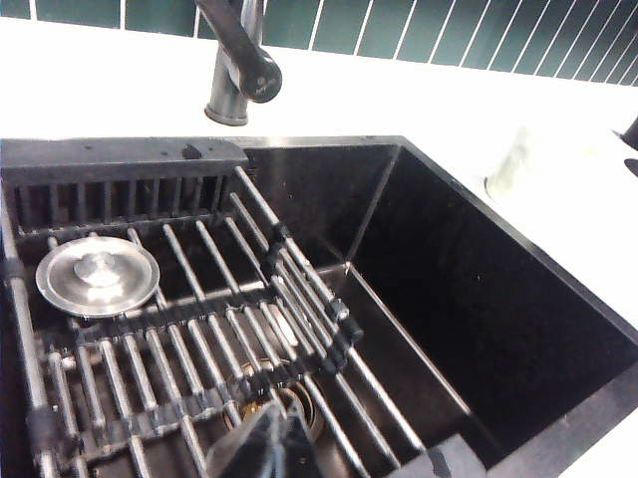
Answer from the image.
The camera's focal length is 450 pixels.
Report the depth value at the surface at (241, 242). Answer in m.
Roughly 0.453 m.
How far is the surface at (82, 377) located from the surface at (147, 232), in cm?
Roughly 16.1 cm.
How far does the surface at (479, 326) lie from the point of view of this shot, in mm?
Roughly 520 mm.
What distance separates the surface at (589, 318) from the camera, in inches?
Roughly 16.8 in.
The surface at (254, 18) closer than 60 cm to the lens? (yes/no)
Yes.
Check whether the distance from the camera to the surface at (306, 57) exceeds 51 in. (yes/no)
No.
